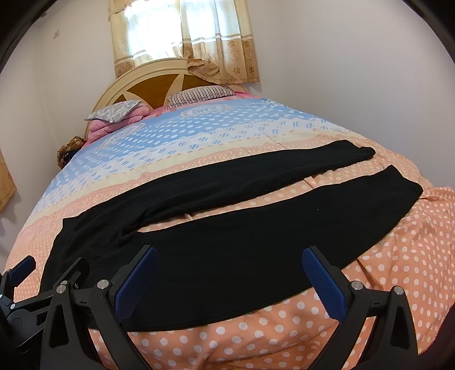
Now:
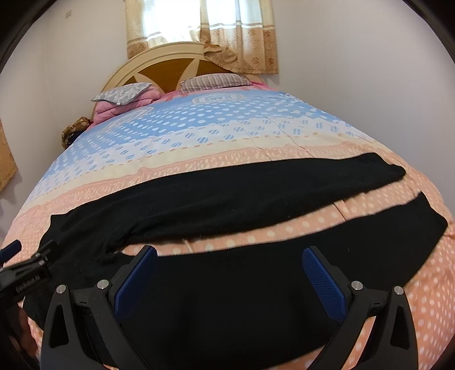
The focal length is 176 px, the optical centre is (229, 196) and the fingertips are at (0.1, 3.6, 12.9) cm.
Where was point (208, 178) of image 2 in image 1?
[202, 172]
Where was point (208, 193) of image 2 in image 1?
[203, 182]
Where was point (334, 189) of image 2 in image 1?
[303, 169]
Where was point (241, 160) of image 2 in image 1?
[227, 157]
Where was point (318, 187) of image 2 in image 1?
[290, 169]
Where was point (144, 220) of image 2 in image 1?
[154, 205]
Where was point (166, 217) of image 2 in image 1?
[171, 200]
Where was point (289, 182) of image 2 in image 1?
[266, 168]
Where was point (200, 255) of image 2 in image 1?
[200, 222]
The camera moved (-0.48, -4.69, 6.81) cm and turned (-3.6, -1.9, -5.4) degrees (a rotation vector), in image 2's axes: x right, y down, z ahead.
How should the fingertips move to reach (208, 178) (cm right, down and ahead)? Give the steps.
In image 1: (202, 172)
Lens distortion: small
Corrected for the turn = (202, 172) rotated by (3.6, 1.9, 5.4) degrees = (211, 159)
Shift in y = 159 - 178 = -19 px
Pixels from centre = 159 - 196 = -37 px
Depth = (focal length × move down - pixels from centre × move ahead) / shift = (176 × (-4.69) - (-37) × 6.81) / (-19) = (-825.44 - (-251.97)) / (-19) = -573.47 / (-19) = 30.2 cm
Right of the camera ≈ -3.8 cm
Down from the camera ≈ -3.2 cm
Offset = (right, down, depth) - fingertips = (-3.8, -3.2, 30.2) - (0.1, 3.6, 12.9) = (-3.9, -6.8, 17.3) cm
Between the fingers? no
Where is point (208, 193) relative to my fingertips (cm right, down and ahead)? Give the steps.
In image 1: (203, 182)
Lens distortion: small
Corrected for the turn = (203, 182) rotated by (3.6, 1.9, 5.4) degrees = (211, 169)
Shift in y = 169 - 193 = -24 px
Pixels from centre = 169 - 196 = -27 px
Depth = (focal length × move down - pixels from centre × move ahead) / shift = (176 × (-4.69) - (-27) × 6.81) / (-24) = (-825.44 - (-183.87)) / (-24) = -641.57 / (-24) = 26.7 cm
Right of the camera = (x - centre x) × depth / focal length = (208 - 229) × 26.7 / 176 = -3.2 cm
Down from the camera = (y - centre y) × depth / focal length = (193 - 196) × 26.7 / 176 = -0.5 cm
Offset = (right, down, depth) - fingertips = (-3.2, -0.5, 26.7) - (0.1, 3.6, 12.9) = (-3.3, -4.1, 13.8) cm
Between the fingers? no
